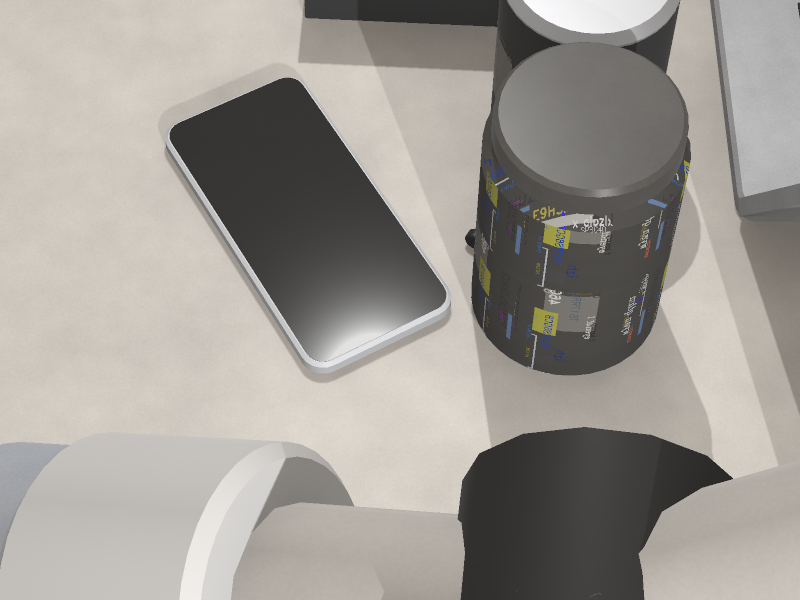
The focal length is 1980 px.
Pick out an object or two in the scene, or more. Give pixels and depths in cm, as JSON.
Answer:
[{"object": "phone", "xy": [307, 224], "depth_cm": 86.0}]

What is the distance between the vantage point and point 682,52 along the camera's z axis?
92.5 centimetres

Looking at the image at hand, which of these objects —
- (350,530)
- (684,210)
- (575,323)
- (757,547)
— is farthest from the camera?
(684,210)

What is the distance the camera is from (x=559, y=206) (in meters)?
0.730

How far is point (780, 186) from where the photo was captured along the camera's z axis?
0.869 metres

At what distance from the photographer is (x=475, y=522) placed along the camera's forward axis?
376mm

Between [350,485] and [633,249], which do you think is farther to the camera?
[350,485]

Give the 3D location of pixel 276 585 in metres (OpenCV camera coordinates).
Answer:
(-0.024, 0.057, 0.391)

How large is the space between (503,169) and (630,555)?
0.395 m

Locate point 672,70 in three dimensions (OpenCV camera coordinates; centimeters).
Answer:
(12.7, -10.7, 91.9)

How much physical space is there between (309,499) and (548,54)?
369 mm

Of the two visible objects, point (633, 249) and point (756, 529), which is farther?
point (633, 249)

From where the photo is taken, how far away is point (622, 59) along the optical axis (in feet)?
2.472

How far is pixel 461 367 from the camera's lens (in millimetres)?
831

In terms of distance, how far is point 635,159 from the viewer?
728mm

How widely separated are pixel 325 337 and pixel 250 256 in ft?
0.172

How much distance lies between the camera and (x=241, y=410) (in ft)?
2.687

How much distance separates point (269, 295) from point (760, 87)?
0.807ft
